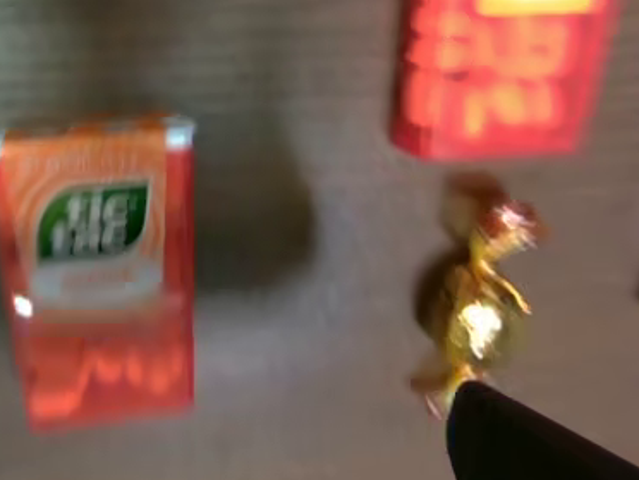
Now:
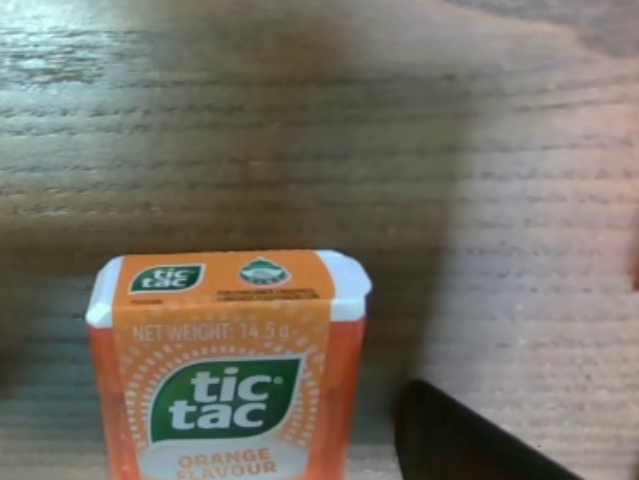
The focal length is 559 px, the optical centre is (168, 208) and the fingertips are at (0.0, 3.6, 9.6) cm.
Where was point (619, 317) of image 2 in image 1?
[385, 167]
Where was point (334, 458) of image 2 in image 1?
[184, 265]
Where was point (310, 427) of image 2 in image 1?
[161, 241]
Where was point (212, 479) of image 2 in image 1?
[89, 292]
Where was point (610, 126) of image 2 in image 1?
[355, 17]
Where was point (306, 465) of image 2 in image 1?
[162, 275]
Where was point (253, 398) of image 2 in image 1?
[115, 218]
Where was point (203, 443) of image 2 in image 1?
[80, 263]
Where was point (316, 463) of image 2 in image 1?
[170, 273]
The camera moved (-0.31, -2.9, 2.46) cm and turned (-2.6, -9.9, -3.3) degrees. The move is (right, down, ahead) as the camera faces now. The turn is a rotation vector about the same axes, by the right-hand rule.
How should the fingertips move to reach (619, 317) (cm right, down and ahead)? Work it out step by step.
Match in image 1: (385, 167)
Lens distortion: small
Without the rotation = (385, 167) rotated by (2.6, 9.9, 3.3) degrees = (510, 153)
Shift in y = 153 - 317 = -164 px
Pixels from centre = 153 - 208 = -55 px
Depth = (focal length · move down - pixels from centre · move ahead) / shift = (559 · (-2.9) - (-55) · 2.46) / (-164) = (-1621.1 - (-135.3)) / (-164) = -1485.8 / (-164) = 9.1 cm
Right of the camera = (x - centre x) · depth / focal length = (619 - 168) · 9.1 / 559 = 7.3 cm
Down from the camera = (y - centre y) · depth / focal length = (317 - 208) · 9.1 / 559 = 1.8 cm
Offset = (right, down, depth) - fingertips = (7.3, 1.8, 9.1) - (0.0, 3.6, 9.6) = (7.3, -1.8, -0.5) cm
Between the fingers? no
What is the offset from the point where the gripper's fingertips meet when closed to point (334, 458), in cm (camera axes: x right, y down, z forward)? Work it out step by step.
Match in image 1: (184, 265)
Lens distortion: small
Without the rotation = (184, 265) rotated by (2.6, 9.9, 3.3) degrees = (279, 244)
Shift in y = 244 - 458 = -214 px
Pixels from centre = 244 - 208 = 36 px
Depth = (focal length · move down - pixels from centre · move ahead) / shift = (559 · (-2.9) - 36 · 2.46) / (-214) = (-1621.1 - 88.56) / (-214) = -1709.66 / (-214) = 8.0 cm
Right of the camera = (x - centre x) · depth / focal length = (334 - 168) · 8.0 / 559 = 2.4 cm
Down from the camera = (y - centre y) · depth / focal length = (458 - 208) · 8.0 / 559 = 3.6 cm
Offset = (right, down, depth) - fingertips = (2.4, 3.6, 8.0) - (0.0, 3.6, 9.6) = (2.4, 0.0, -1.6) cm
Between the fingers? maybe
